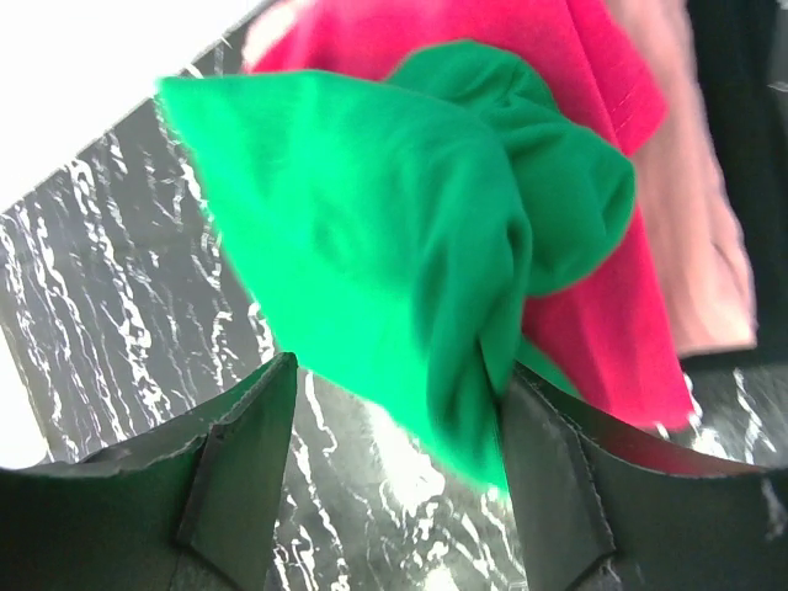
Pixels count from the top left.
which way to nudge the arm for the pink cloth located at (603, 329), left or right

right

Would the hand remain short of the pink cloth located at (603, 329) following a 0.06 m forward move along its axis?

no

Distance the end effector must still advance to draw even with the green cloth located at (392, 218)?

0.024 m

